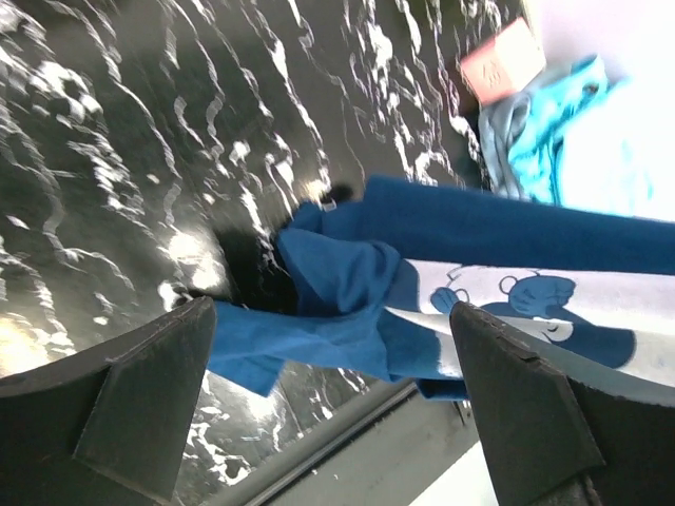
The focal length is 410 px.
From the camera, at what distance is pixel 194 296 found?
36.9cm

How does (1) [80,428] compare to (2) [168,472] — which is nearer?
(1) [80,428]

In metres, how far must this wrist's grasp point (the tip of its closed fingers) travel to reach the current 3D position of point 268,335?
0.175

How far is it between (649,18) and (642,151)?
0.577 ft

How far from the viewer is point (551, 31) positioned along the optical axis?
2.064 feet

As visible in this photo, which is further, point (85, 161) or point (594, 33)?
point (594, 33)

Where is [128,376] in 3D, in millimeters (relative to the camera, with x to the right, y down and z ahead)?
(-45, 26, 88)

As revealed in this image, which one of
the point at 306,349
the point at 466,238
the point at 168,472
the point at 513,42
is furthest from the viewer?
the point at 513,42

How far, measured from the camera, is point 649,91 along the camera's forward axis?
56.7cm

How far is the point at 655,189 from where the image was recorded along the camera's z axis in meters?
0.613

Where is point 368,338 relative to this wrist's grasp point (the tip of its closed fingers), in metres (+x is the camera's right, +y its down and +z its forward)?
(0.023, 0.039, 0.141)

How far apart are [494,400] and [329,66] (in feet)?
1.303

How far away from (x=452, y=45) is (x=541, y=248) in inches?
14.55

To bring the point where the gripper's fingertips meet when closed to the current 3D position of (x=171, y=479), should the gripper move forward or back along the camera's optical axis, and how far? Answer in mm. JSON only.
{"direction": "back", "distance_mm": 37}

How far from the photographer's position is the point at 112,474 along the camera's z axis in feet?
0.271

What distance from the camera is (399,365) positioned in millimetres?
286

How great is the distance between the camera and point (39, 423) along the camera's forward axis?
0.204 ft

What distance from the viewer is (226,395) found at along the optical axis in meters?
0.386

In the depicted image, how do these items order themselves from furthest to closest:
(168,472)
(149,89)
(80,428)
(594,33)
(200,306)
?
(594,33) > (149,89) > (200,306) > (168,472) > (80,428)

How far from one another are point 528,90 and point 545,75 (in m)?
0.081

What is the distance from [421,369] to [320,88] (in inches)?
11.74

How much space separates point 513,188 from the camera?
0.527 m

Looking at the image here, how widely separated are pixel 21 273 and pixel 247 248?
176 mm

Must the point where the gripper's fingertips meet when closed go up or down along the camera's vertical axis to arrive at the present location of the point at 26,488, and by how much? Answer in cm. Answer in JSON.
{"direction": "down", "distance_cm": 1.7}

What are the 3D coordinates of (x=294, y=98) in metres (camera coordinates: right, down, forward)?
(-0.044, -0.158, 0.408)

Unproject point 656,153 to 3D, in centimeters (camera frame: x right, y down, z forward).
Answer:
(46.3, -15.1, 59.3)

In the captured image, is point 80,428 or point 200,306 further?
point 200,306
